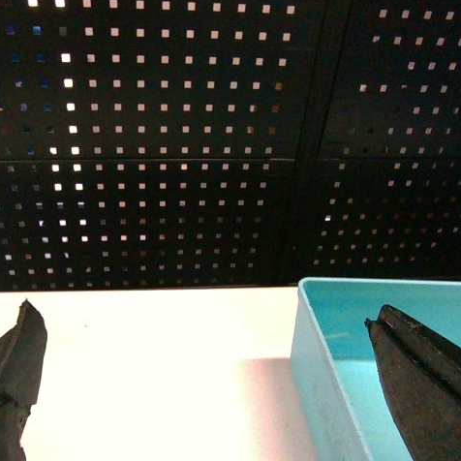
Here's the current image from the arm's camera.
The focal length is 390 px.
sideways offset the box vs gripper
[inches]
That's 4.0 inches right.

